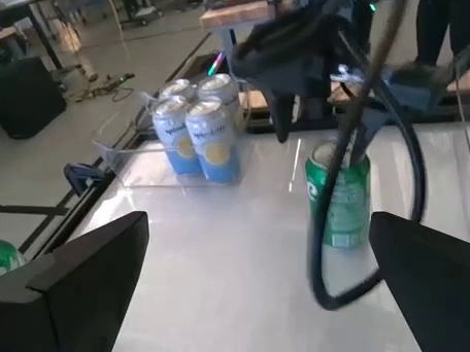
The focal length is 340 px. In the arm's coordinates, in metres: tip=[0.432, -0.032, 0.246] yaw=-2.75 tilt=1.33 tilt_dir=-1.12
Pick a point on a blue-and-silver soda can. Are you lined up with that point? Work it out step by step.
Blue-and-silver soda can: at (208, 121)
Going straight down, the gripper lands: below the picture
Offset right in the picture ≈ -0.076 m
Offset up in the picture ≈ 0.347 m
Picture right, in the arm's axes = (cos(yaw), sin(yaw)) = (cos(-2.75), sin(-2.75)) = (-0.924, -0.382)
Picture up, in the arm's axes = (-sin(yaw), cos(yaw)) = (0.382, -0.924)
Move = offset right × picture right + offset up × picture up = -0.076 × (-0.924, -0.382) + 0.347 × (0.382, -0.924) = (0.203, -0.292) m
New position = tip + move = (0.432, -0.032) + (0.203, -0.292) = (0.635, -0.324) m
Length of the move = √(0.203² + (-0.292)²) = 0.356 m
Lined up (within 0.02 m)? 0.356 ≥ 0.02, so no
